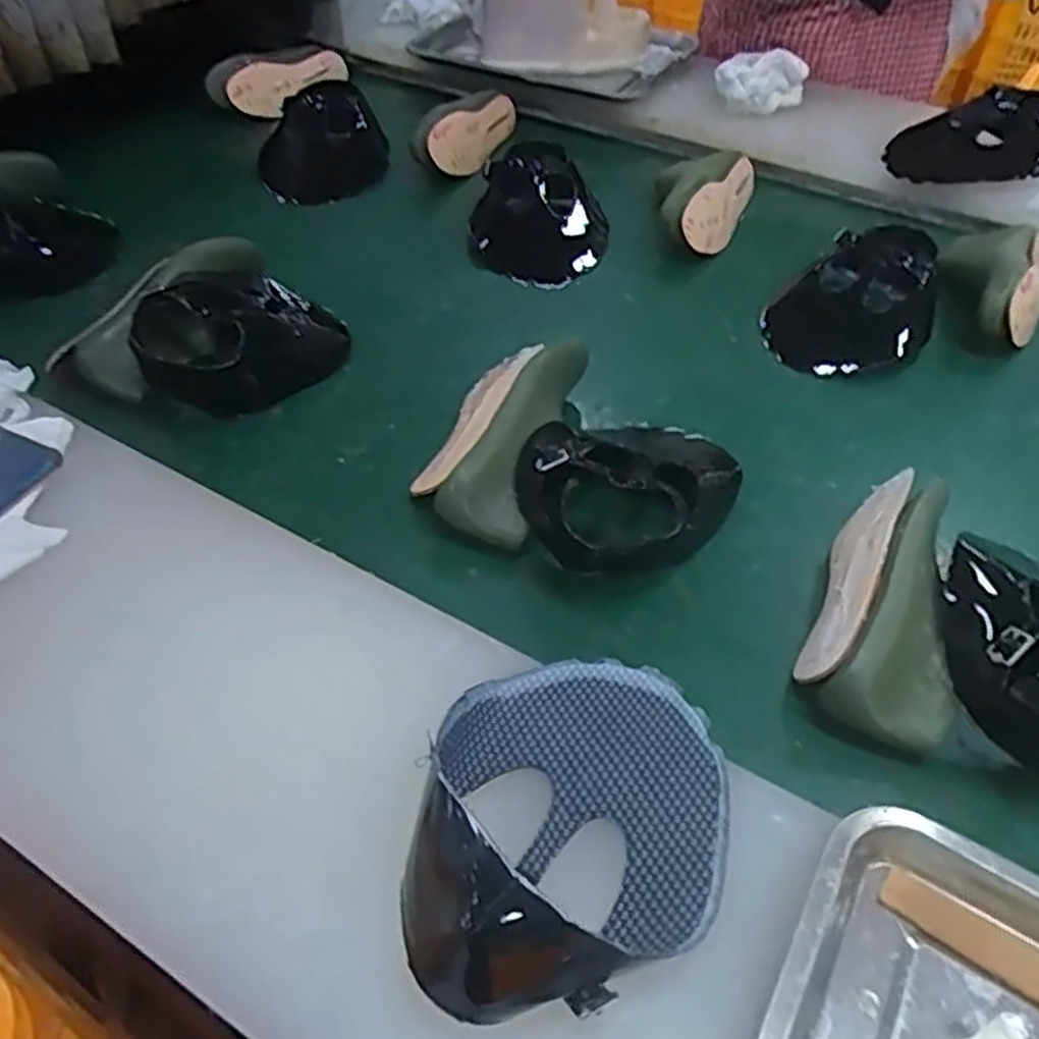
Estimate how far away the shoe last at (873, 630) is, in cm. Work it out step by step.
Opposite edges: (938, 478), (858, 733)
True size ≈ 19.0 cm
Size in pixels = √((938 − 858)² + (733 − 478)²) = 267 px
Focal length ≈ 800 px
Distance = focal length × true size / size in pixels = 800 × 19.0 / 267 = 56.9 cm
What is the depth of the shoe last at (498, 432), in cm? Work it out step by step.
Opposite edges: (569, 339), (496, 547)
True size ≈ 18.7 cm
Size in pixels = √((569 − 496)² + (547 − 339)²) = 220 px
Distance = focal length × true size / size in pixels = 800 × 18.7 / 220 = 68.0 cm
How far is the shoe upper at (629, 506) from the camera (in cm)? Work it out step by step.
Opposite edges: (513, 483), (737, 498)
True size ≈ 18.2 cm
Size in pixels = √((737 − 513)² + (498 − 483)²) = 225 px
Distance = focal length × true size / size in pixels = 800 × 18.2 / 225 = 64.7 cm
